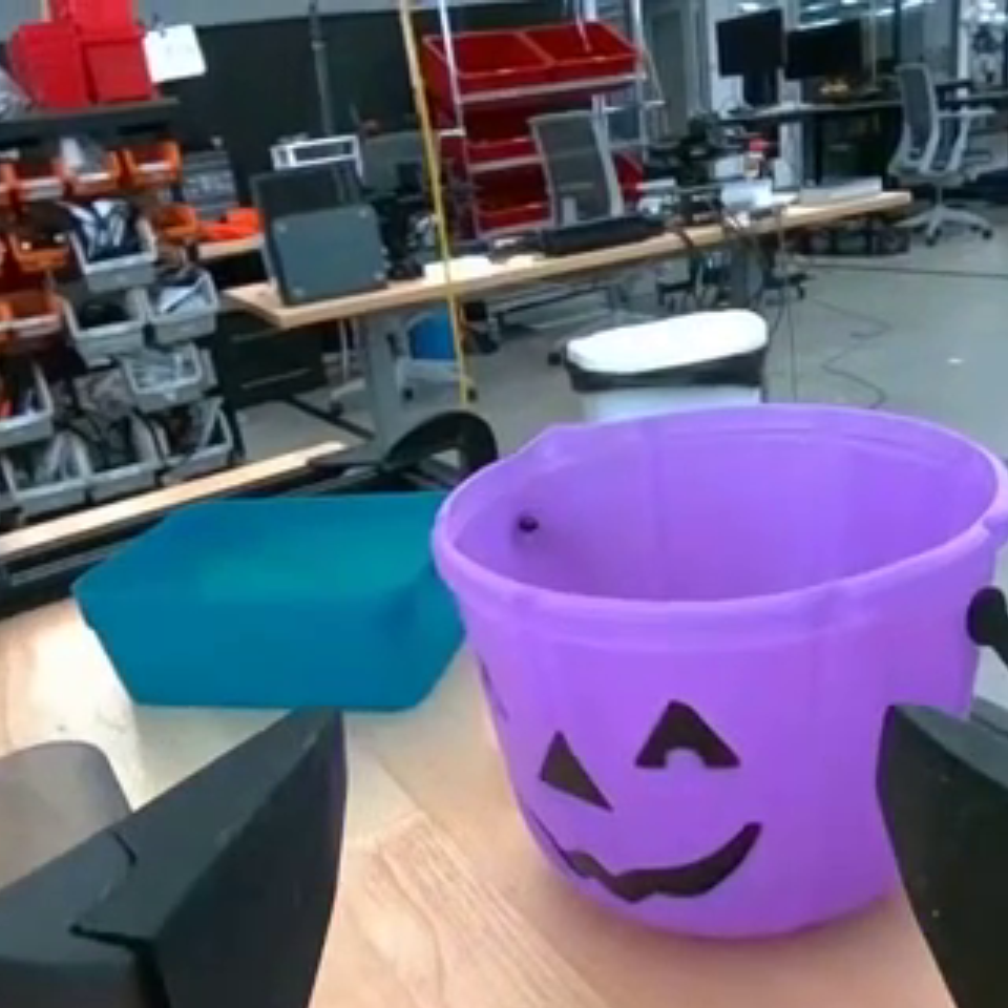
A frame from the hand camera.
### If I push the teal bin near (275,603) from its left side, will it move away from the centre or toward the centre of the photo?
toward the centre

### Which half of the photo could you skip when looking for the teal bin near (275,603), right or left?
right

